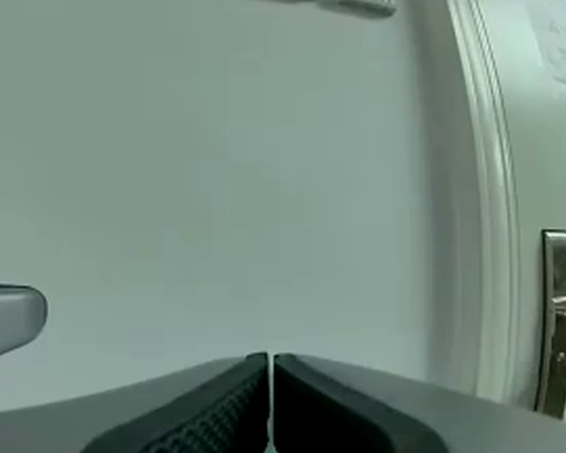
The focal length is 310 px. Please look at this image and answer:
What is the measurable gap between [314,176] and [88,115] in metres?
0.262

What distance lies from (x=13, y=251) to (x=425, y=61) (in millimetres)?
575

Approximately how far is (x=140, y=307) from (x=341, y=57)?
0.380 m

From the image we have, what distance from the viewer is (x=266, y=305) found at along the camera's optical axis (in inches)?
12.49

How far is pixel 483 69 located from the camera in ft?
1.377

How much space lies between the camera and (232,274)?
314 millimetres

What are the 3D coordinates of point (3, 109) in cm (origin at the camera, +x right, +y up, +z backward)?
(-32.7, 13.0, -27.5)

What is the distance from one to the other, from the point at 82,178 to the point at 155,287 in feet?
0.452

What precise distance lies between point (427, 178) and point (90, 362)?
1.420ft

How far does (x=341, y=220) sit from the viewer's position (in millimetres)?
345

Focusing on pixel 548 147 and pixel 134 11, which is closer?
pixel 134 11

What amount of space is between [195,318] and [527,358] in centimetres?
46.6

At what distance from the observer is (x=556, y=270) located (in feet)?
1.348

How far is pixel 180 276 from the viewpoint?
11.91 inches

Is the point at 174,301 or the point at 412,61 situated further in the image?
the point at 412,61

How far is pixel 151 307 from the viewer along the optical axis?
0.962ft

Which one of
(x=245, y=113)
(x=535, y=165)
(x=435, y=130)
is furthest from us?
(x=535, y=165)

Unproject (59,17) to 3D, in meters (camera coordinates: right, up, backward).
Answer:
(-0.287, 0.264, -0.297)

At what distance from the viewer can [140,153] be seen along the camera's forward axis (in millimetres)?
307

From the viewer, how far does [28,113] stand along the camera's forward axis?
282 millimetres

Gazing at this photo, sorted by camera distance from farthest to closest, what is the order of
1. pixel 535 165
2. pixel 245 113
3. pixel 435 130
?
pixel 535 165 > pixel 435 130 > pixel 245 113

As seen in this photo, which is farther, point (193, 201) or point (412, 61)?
point (412, 61)

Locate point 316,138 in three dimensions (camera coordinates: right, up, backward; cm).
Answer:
(3.9, 10.0, -35.1)
